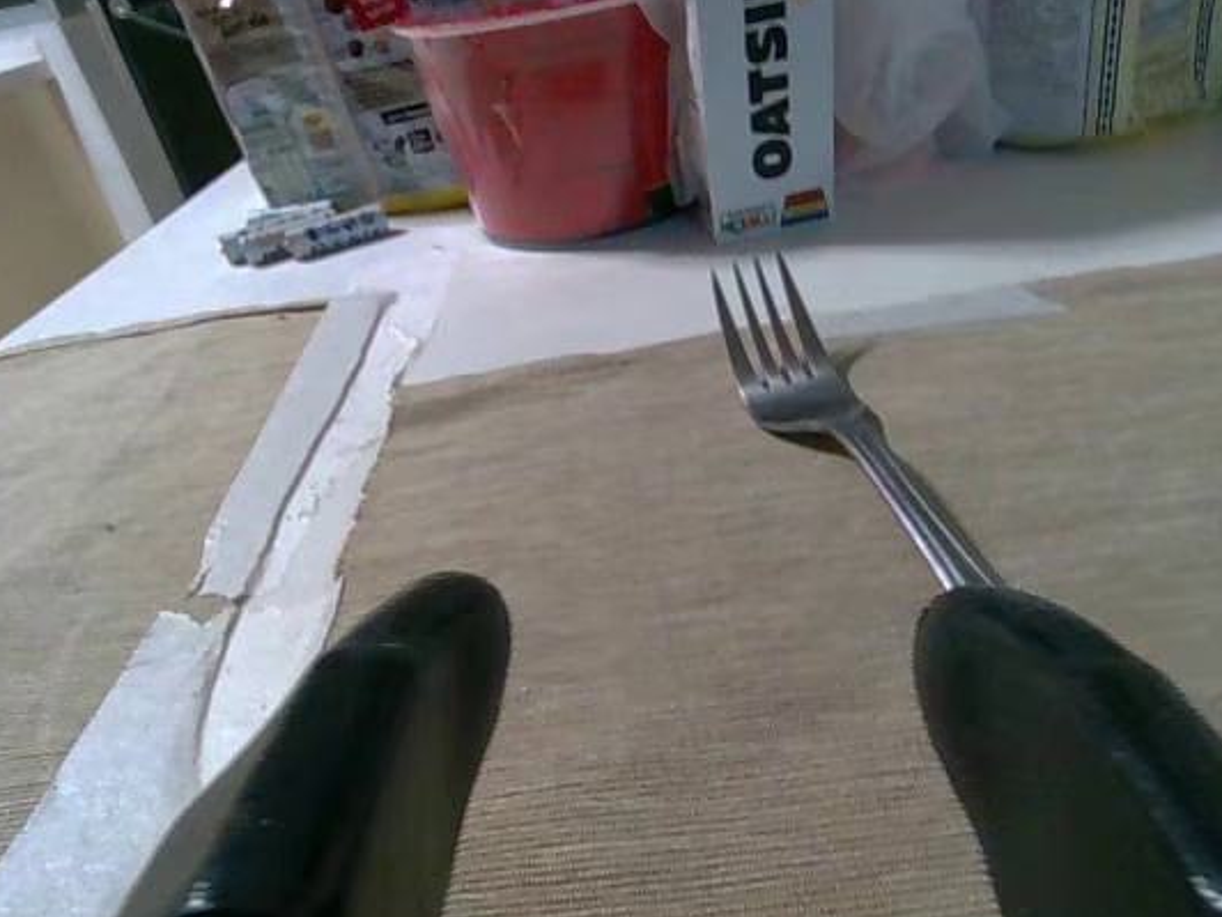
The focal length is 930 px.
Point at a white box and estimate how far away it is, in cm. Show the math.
Position in the image: (759, 40)
Edges: (701, 114), (832, 114)
Span in pixels = 832 - 701 = 131 px
Actual span ≈ 4.6 cm
Depth = focal length · actual span / span in pixels = 930 · 4.6 / 131 = 32.7 cm
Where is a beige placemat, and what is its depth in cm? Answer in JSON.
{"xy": [65, 472], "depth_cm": 27.2}
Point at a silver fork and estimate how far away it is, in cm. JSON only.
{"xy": [795, 391], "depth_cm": 23.2}
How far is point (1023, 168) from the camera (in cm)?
34.8
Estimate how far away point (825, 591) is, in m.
0.173
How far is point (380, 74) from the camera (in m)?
0.414
